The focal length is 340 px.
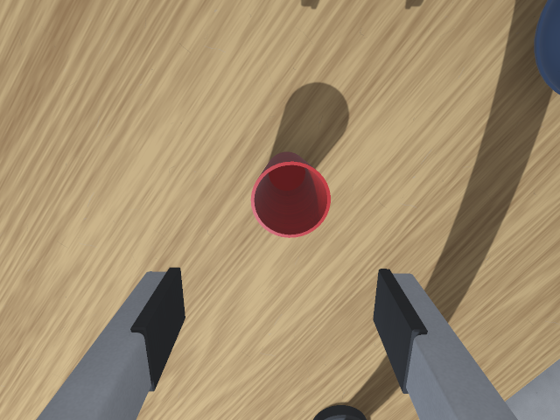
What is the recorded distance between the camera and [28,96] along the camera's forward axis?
377 millimetres

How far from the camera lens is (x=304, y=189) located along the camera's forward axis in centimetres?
38.7

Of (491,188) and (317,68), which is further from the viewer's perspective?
(491,188)

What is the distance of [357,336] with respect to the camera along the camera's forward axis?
0.488 m

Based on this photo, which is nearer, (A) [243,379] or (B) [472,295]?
(B) [472,295]

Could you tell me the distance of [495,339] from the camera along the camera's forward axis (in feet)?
1.617

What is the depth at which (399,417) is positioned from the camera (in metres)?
0.541

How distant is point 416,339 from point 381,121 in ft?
1.083

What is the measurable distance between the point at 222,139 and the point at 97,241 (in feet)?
0.689

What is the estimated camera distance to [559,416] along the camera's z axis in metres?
0.479

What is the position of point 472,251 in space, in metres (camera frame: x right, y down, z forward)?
(0.251, 0.054, 0.446)

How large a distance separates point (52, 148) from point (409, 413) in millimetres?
625

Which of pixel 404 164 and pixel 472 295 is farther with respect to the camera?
pixel 472 295

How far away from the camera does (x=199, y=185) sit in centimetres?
41.3

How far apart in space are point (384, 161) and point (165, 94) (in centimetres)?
26.1

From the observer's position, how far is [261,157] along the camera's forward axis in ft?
1.320

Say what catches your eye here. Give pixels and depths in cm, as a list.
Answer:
- cup (290, 197): 39.3 cm

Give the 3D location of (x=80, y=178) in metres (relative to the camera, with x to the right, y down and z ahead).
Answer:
(-0.237, -0.038, 0.408)
